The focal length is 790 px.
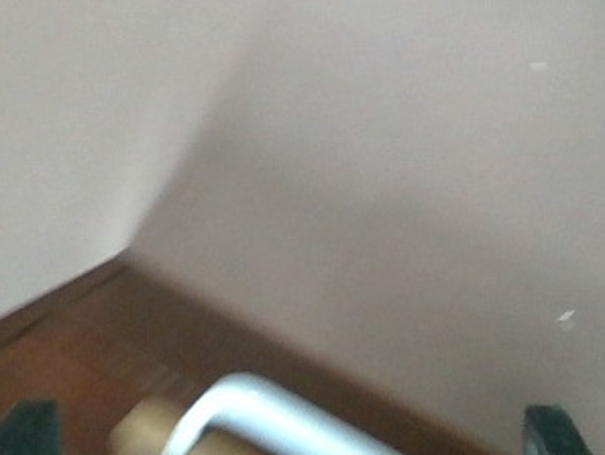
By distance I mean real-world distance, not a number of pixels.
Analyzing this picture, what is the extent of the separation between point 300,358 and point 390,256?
0.252ft

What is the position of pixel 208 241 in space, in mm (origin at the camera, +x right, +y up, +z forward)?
(-52, -7, 450)

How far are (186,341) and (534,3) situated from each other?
0.247 meters

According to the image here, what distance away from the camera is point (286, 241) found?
0.441 meters

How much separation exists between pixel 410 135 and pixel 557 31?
9.3 centimetres

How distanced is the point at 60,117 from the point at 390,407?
0.806ft

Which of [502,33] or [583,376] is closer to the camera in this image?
[502,33]

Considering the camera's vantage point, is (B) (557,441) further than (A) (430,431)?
No

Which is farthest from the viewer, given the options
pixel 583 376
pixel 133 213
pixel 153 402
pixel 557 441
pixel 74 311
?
pixel 133 213

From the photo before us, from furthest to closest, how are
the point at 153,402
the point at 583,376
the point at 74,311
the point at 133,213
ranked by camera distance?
the point at 133,213 > the point at 583,376 > the point at 74,311 > the point at 153,402

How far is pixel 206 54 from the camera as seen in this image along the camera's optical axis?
429 millimetres

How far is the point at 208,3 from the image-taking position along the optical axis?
0.423 m

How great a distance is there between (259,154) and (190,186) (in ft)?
0.145

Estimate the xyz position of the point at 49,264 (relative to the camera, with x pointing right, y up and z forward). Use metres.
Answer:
(-0.147, -0.020, 0.471)

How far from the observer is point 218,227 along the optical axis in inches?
17.60

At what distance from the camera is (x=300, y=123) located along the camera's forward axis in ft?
1.400

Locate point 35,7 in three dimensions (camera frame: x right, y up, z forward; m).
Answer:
(-0.150, 0.124, 0.442)

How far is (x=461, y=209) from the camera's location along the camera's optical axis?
1.375 feet

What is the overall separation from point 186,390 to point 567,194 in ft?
0.703

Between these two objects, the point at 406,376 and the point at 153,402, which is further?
the point at 406,376

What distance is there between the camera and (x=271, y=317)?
1.481ft

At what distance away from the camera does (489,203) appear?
1.364 feet

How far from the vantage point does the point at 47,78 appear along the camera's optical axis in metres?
0.448
